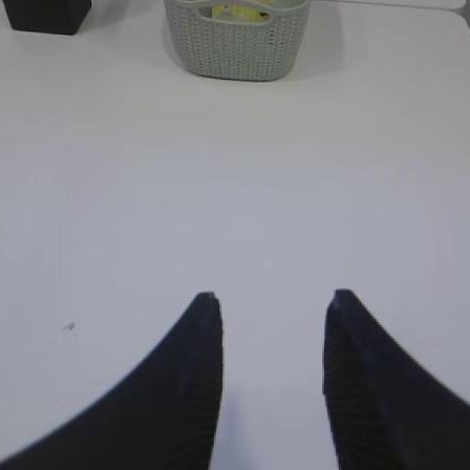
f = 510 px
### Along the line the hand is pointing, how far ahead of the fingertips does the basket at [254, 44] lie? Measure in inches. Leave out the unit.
17.1

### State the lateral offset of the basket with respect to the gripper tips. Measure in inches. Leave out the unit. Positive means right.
-0.3

